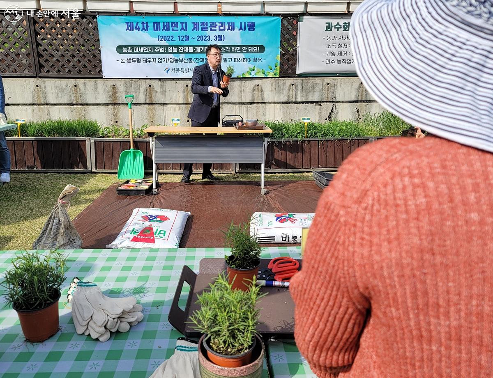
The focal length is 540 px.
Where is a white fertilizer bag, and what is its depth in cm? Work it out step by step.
Pixel: (152, 230)
Edges: (106, 246), (185, 221)
Size in the image = sqrt((185 - 106)^2 + (246 - 221)^2) = 83 px
Physical size ≈ 69.6 cm
Depth = focal length * physical size / size in the image = 540 * 69.6 / 83 = 452.8 cm
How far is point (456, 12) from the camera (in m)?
2.03
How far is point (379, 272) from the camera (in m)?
2.01
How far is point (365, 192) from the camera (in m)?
2.02
